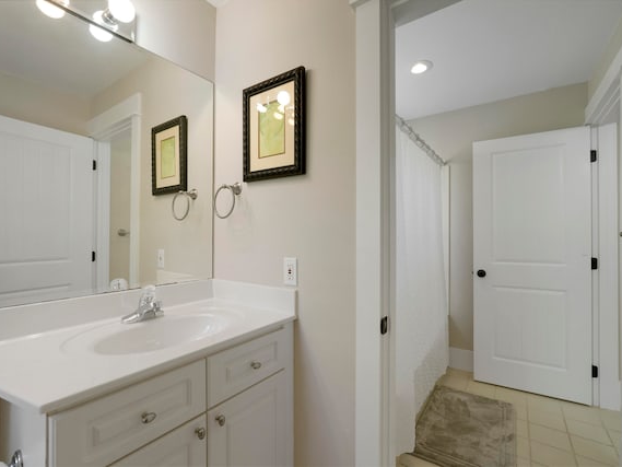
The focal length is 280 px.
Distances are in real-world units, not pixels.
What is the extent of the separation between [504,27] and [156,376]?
93.4 inches

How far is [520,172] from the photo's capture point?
7.35 feet

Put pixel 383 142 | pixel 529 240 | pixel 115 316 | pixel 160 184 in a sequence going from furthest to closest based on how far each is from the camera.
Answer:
pixel 529 240 > pixel 160 184 > pixel 115 316 > pixel 383 142

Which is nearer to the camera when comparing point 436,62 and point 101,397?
point 101,397

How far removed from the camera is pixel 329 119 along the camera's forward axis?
110cm

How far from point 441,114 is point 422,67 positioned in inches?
34.1

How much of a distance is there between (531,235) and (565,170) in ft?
1.78

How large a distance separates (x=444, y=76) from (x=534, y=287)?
1.79m

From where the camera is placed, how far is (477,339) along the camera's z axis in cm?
240

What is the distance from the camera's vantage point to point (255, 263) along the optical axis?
4.42 feet

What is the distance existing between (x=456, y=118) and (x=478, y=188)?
2.51 ft

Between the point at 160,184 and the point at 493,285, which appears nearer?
the point at 160,184

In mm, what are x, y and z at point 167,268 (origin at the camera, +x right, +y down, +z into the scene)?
(-697, 171, 1419)

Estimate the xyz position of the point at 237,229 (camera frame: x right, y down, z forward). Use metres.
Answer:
(-0.36, -0.02, 1.42)

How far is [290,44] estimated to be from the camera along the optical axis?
1218mm

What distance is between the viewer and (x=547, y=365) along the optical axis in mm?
2135

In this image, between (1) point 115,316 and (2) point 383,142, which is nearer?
(2) point 383,142

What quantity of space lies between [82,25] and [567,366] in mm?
3476

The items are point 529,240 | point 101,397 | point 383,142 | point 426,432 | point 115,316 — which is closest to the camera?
point 101,397

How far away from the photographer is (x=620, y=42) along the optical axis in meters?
1.50

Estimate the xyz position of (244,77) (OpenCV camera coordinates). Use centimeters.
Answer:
(-32, -76, 140)

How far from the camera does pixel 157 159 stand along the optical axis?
1410mm

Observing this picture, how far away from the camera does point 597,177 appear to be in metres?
1.99
